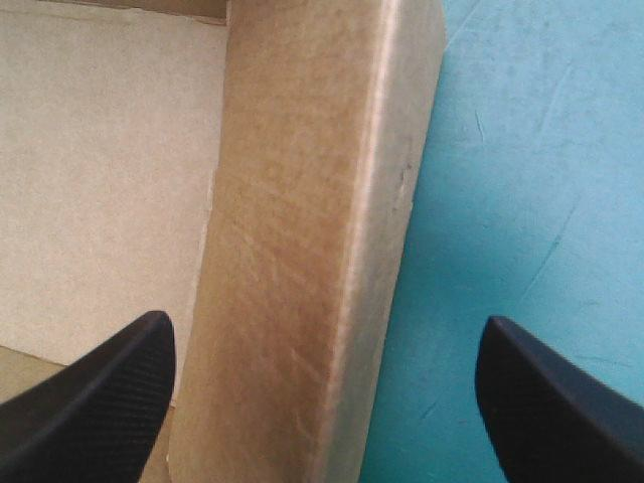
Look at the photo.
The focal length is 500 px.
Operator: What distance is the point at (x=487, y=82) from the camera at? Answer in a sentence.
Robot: The point at (x=487, y=82) sits 0.190 m from the camera.
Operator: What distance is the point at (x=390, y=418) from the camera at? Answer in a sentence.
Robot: The point at (x=390, y=418) sits 0.210 m from the camera.
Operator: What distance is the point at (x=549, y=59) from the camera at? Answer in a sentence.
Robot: The point at (x=549, y=59) sits 0.184 m from the camera.
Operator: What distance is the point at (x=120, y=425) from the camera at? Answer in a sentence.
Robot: The point at (x=120, y=425) sits 0.094 m from the camera.
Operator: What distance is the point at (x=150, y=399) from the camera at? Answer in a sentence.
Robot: The point at (x=150, y=399) sits 0.108 m from the camera.
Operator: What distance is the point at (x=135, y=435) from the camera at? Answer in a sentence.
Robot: The point at (x=135, y=435) sits 0.101 m from the camera.
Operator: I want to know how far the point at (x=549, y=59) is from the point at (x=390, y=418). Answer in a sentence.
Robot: The distance separating the point at (x=549, y=59) and the point at (x=390, y=418) is roughly 0.155 m.
